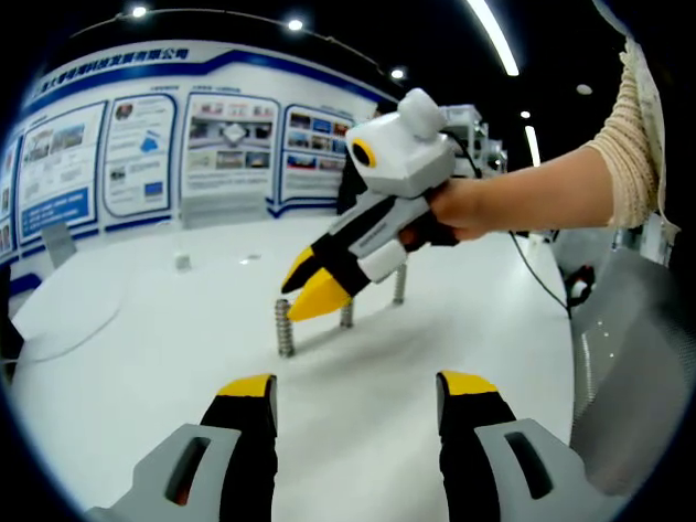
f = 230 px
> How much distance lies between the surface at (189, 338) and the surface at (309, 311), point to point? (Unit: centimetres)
15.9 cm
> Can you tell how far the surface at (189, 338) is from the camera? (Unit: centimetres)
20.7 cm
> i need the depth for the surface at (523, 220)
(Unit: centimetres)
16.2 cm
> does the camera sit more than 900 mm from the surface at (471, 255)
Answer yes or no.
no
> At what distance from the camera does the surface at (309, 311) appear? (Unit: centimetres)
17.3 cm
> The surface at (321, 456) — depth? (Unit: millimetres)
110 mm
